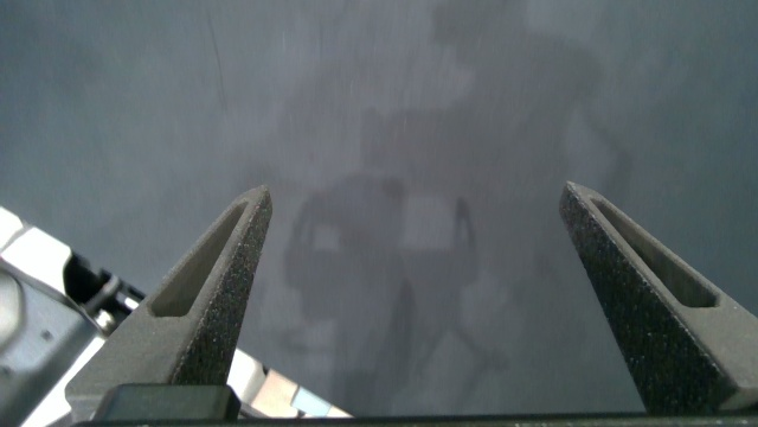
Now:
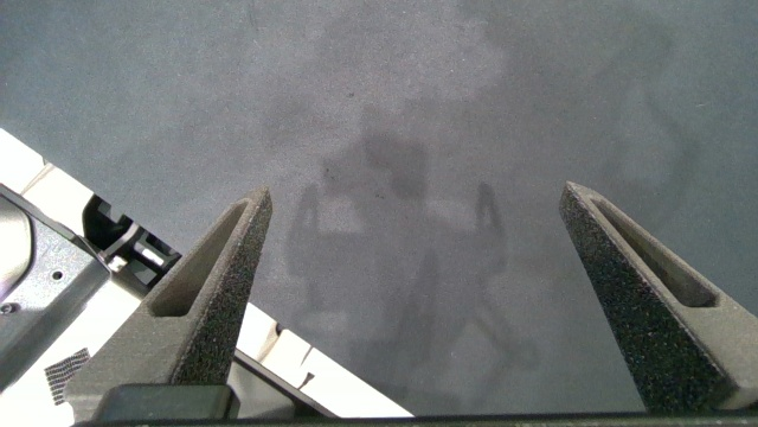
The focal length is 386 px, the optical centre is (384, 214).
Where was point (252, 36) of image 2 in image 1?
[223, 114]
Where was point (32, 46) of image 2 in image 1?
[28, 134]
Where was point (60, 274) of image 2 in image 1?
[49, 333]
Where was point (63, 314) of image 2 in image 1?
[52, 372]
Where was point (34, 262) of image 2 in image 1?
[24, 324]
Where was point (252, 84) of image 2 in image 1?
[225, 154]
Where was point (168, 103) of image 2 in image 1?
[151, 175]
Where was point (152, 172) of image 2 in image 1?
[137, 236]
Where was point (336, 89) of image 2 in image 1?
[298, 154]
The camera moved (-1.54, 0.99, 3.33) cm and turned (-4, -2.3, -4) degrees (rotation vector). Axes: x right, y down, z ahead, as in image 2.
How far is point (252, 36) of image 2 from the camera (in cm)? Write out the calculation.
Same point in image 1: (223, 114)
Lens distortion: small
Without the rotation = (223, 114) rotated by (4, 2.3, 4) degrees = (246, 76)
Parallax in y = 76 - 36 = 40 px
Pixels from centre = 76 - 214 = -138 px
Depth = (focal length * move down - pixels from centre * move ahead) / parallax = (386 * 0.99 - (-138) * 3.33) / 40 = (382.14 - (-459.54)) / 40 = 841.68 / 40 = 21.0 cm
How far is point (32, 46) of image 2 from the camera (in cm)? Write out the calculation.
Same point in image 1: (28, 134)
Lens distortion: small
Without the rotation = (28, 134) rotated by (4, 2.3, 4) degrees = (57, 85)
Parallax in y = 85 - 46 = 39 px
Pixels from centre = 85 - 214 = -129 px
Depth = (focal length * move down - pixels from centre * move ahead) / parallax = (386 * 0.99 - (-129) * 3.33) / 39 = (382.14 - (-429.57)) / 39 = 811.71 / 39 = 20.8 cm
